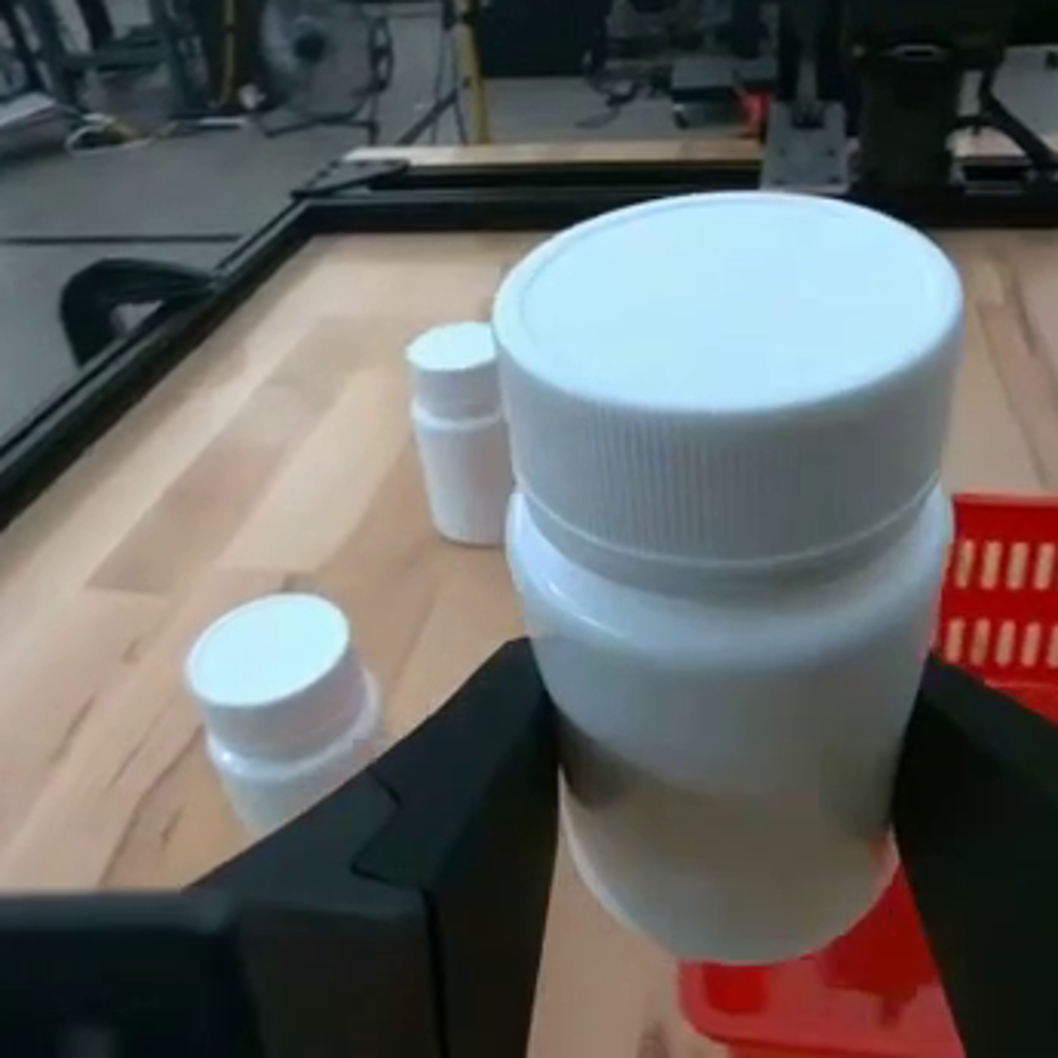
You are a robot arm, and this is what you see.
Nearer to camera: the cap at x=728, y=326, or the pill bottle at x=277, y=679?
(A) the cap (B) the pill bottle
(A) the cap

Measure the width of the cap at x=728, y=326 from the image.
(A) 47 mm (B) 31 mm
(B) 31 mm

